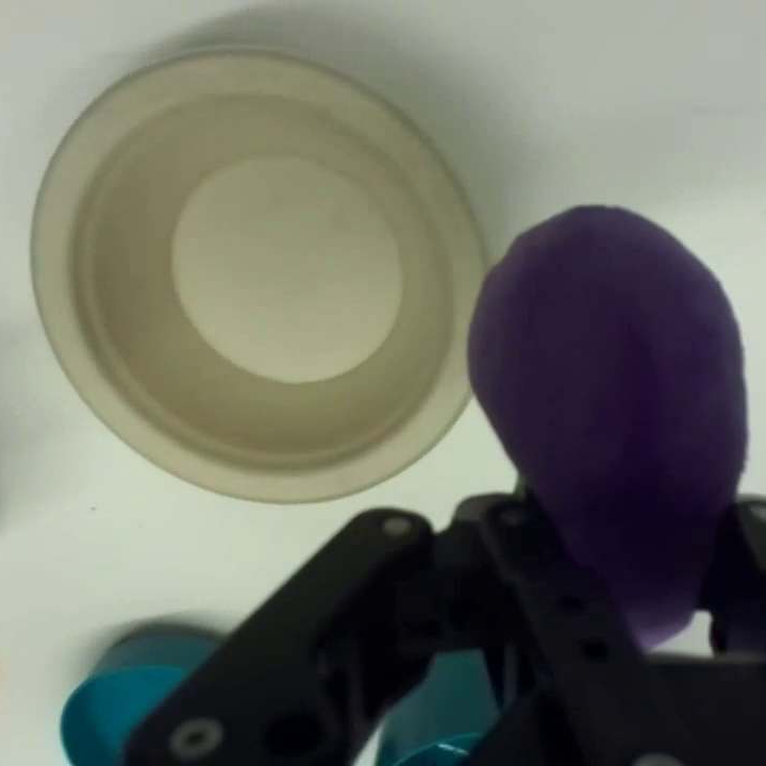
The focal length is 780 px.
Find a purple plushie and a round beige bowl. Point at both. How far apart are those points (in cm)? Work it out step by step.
Purple plushie: pixel (606, 338), depth ≈ 12.6 cm
Round beige bowl: pixel (262, 251), depth ≈ 29.3 cm
Offset across the image ≈ 10.6 cm
Depth offset = 29.3 - 12.6 = 16.7 cm
Straight-line distance = √(offset across the image² + depth offset²) = √(10.6² + 16.7²) = 19.8 cm
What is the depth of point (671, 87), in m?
0.261
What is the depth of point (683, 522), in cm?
12.8
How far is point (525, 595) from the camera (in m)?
0.099
